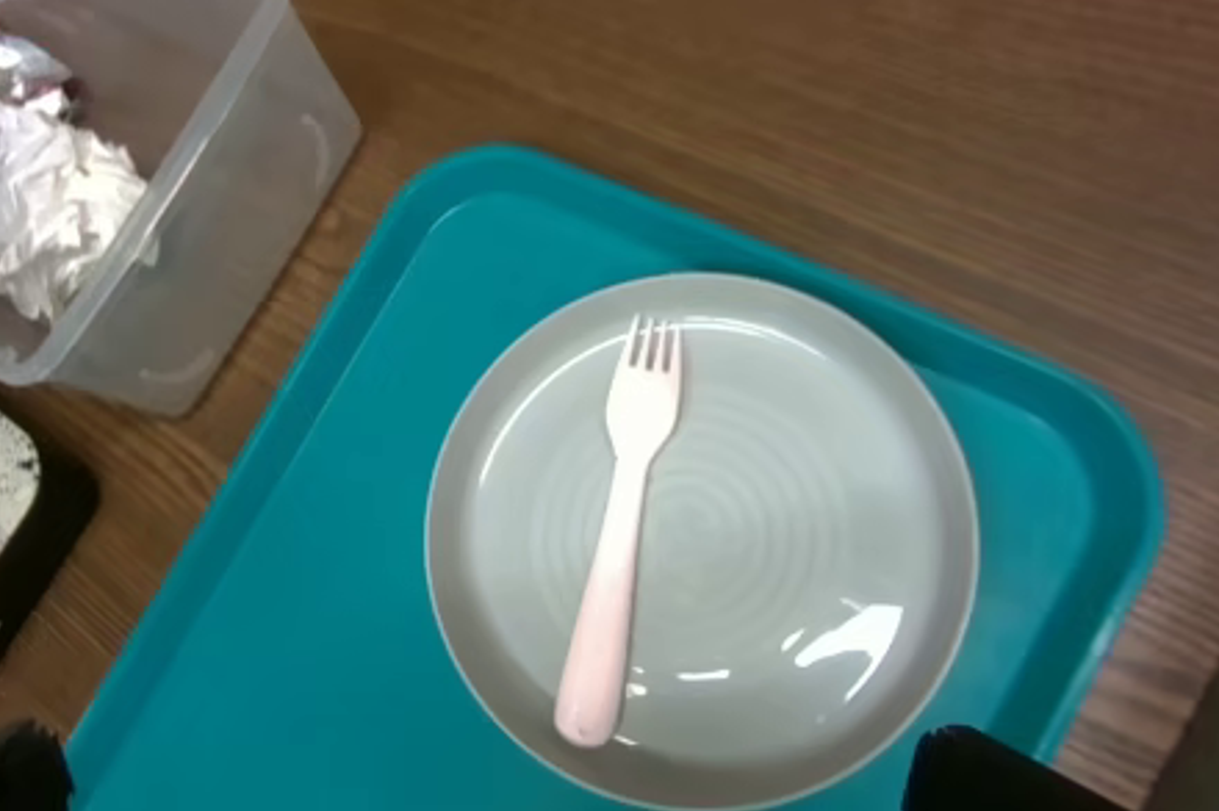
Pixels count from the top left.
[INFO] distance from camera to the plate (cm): 31.4
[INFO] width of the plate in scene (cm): 18.6
